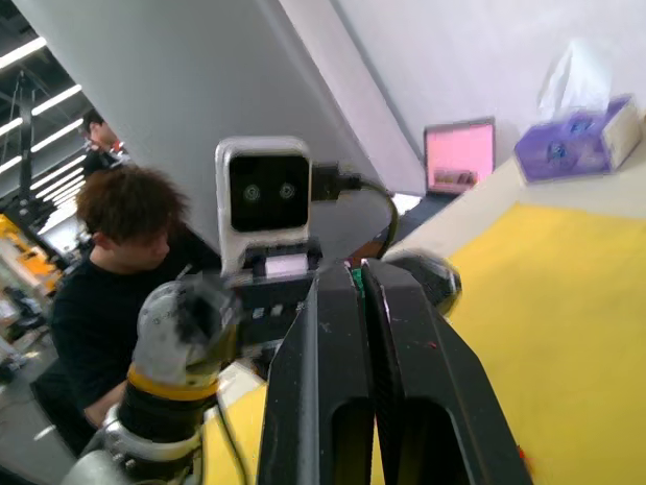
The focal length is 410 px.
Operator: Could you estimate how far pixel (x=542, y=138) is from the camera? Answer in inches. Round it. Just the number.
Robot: 22
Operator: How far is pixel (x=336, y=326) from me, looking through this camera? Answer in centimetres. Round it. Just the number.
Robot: 7
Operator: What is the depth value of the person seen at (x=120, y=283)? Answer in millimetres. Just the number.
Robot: 986
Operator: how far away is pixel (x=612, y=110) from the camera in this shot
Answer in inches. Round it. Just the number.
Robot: 20
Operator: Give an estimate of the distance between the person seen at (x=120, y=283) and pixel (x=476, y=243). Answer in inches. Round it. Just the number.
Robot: 33
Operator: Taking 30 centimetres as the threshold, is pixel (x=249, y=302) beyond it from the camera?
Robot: No
